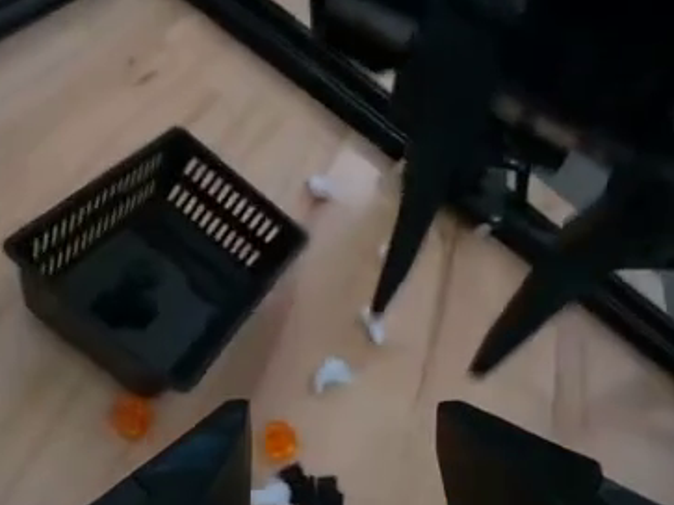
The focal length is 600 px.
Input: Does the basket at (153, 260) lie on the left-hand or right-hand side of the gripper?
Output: left
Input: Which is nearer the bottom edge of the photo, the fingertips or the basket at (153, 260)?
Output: the fingertips
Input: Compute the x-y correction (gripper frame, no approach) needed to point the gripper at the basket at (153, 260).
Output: left by 10.5 centimetres, down by 3.8 centimetres
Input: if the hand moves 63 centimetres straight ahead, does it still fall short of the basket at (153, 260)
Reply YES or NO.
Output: NO
